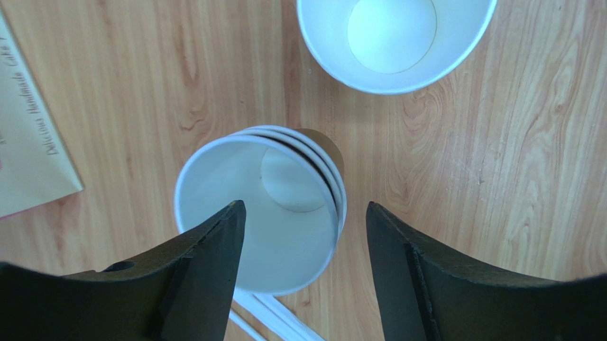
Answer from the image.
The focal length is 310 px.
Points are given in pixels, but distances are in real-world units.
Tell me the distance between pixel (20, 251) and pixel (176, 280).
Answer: 18.6 inches
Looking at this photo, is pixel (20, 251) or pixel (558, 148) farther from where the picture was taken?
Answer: pixel (20, 251)
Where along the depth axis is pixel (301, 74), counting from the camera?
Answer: 9.8 inches
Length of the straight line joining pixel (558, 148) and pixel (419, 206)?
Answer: 4.1 inches
